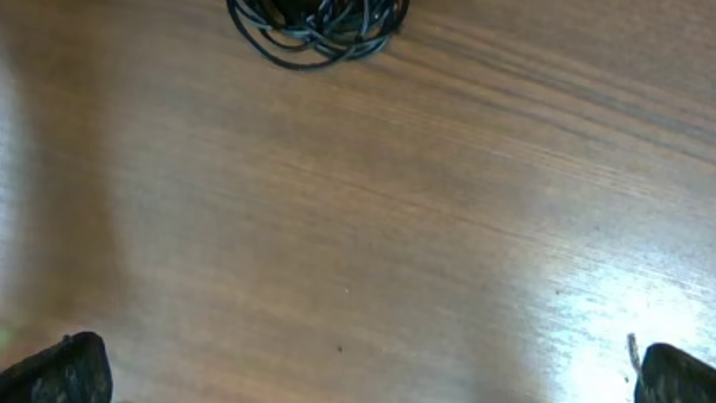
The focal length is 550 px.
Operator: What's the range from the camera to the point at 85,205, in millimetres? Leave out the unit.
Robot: 360
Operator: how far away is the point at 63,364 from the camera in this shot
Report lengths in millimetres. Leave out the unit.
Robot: 85
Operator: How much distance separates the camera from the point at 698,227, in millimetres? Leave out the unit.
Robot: 300
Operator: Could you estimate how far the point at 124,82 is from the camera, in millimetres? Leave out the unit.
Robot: 321
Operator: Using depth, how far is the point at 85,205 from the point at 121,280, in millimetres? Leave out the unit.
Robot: 56
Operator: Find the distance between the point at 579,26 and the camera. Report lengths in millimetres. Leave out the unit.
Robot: 268
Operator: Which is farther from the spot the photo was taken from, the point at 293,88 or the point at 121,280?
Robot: point at 121,280
